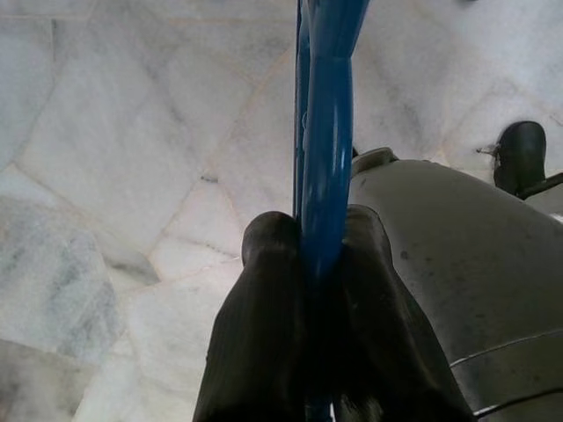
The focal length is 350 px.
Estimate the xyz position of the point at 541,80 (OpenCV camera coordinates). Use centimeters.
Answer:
(39.7, -20.7, 54.7)

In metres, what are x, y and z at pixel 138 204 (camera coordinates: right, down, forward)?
(-0.278, -0.019, 0.676)

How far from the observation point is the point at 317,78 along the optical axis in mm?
64

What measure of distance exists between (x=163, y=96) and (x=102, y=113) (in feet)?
0.41

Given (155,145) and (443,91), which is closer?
(443,91)

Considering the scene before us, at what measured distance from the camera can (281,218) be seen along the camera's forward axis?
0.263 ft

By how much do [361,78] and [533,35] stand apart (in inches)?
10.18

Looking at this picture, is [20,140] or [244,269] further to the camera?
[20,140]

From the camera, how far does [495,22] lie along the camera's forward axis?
1.758ft

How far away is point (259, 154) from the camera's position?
2.041ft

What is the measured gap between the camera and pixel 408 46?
555 millimetres

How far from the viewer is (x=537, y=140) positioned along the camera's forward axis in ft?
1.84

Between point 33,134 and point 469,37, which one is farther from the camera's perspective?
point 33,134

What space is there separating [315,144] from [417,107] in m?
0.57

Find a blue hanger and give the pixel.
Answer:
[327,149]

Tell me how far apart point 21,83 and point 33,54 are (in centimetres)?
5.8

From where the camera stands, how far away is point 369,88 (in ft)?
1.88

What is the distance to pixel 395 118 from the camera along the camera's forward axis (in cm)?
58.0
